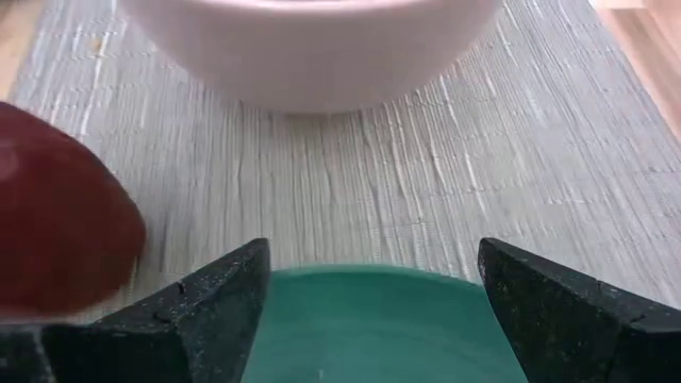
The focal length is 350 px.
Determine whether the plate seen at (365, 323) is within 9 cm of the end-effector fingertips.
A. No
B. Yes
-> B. Yes
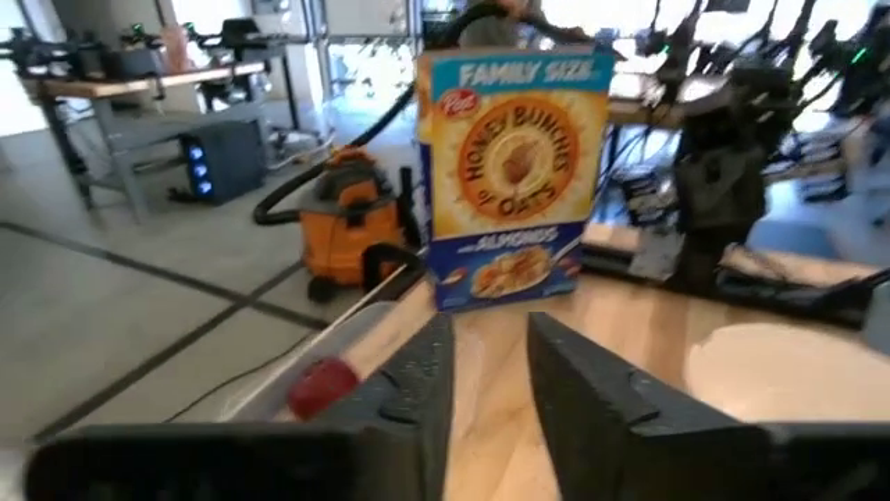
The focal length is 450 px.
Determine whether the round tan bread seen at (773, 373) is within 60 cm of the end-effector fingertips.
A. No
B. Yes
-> B. Yes
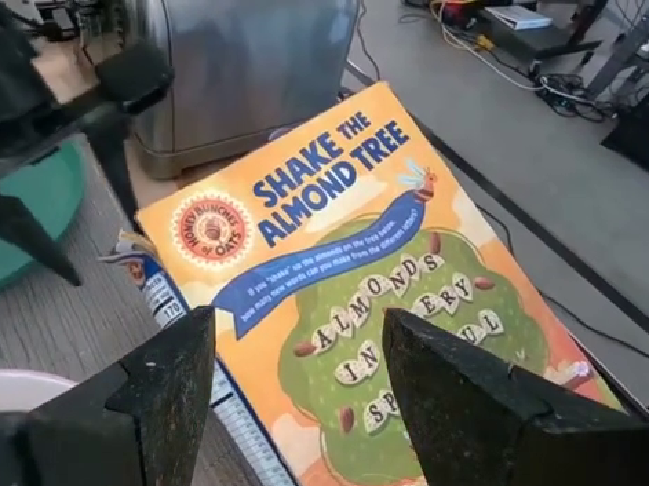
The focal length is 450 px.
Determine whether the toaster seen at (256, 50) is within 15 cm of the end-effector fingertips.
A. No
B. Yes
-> A. No
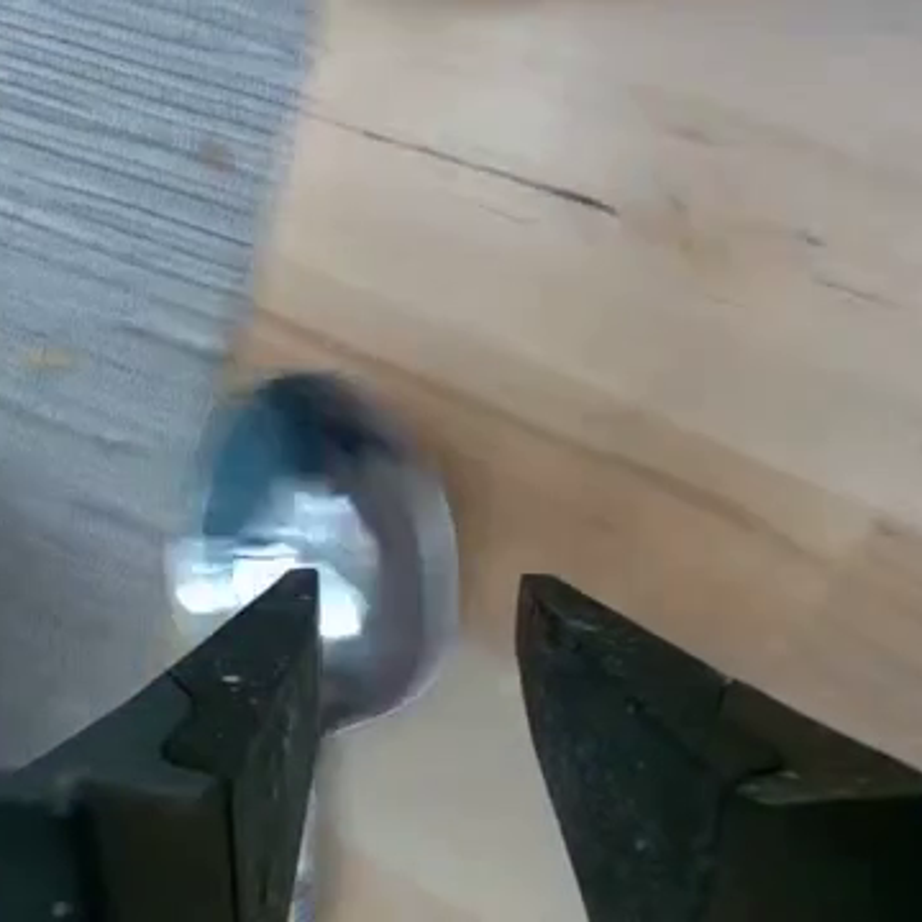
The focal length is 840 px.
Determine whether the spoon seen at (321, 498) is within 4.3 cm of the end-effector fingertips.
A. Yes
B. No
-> A. Yes
